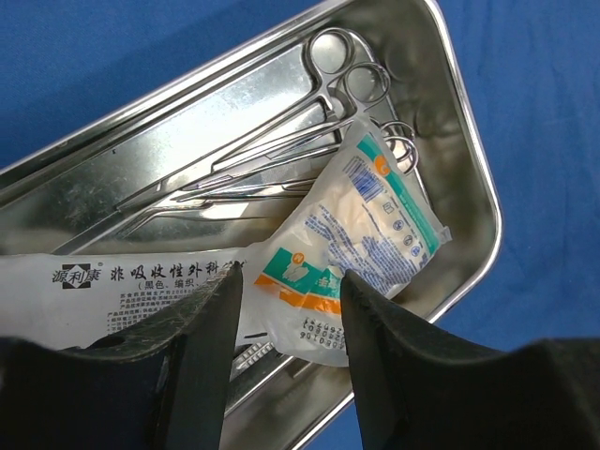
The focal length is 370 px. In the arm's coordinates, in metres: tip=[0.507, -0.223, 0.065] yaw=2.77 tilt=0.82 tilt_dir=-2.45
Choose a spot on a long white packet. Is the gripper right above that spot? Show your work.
Long white packet: at (123, 277)
Spot straight below the gripper: (274, 265)
Offset right in the picture ≈ -0.060 m
Offset up in the picture ≈ 0.000 m
Picture right, in the arm's axes = (cos(yaw), sin(yaw)) = (cos(2.77), sin(2.77)) = (-0.932, 0.363)
Picture up, in the arm's axes = (-sin(yaw), cos(yaw)) = (-0.363, -0.932)
Move = offset right · picture right + offset up · picture up = -0.060 · (-0.932, 0.363) + 0.000 · (-0.363, -0.932) = (0.056, -0.022) m
Target = tip + move = (0.507, -0.223) + (0.056, -0.022) = (0.563, -0.245) m
Distance to move = √(0.056² + (-0.022)²) = 0.060 m
Lined up (within 0.02 m)? 0.060 ≥ 0.02, so no
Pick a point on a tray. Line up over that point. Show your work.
Tray: at (474, 168)
Spot straight below the gripper: (274, 265)
Offset right in the picture ≈ 0.111 m
Offset up in the picture ≈ 0.042 m
Picture right, in the arm's axes = (cos(yaw), sin(yaw)) = (cos(2.77), sin(2.77)) = (-0.932, 0.363)
Picture up, in the arm's axes = (-sin(yaw), cos(yaw)) = (-0.363, -0.932)
Move = offset right · picture right + offset up · picture up = 0.111 · (-0.932, 0.363) + 0.042 · (-0.363, -0.932) = (-0.119, 0.001) m
Target = tip + move = (0.507, -0.223) + (-0.119, 0.001) = (0.388, -0.222) m
Distance to move = √((-0.119)² + 0.001²) = 0.119 m
Lined up before the move (within 0.02 m)? 0.119 ≥ 0.02, so no
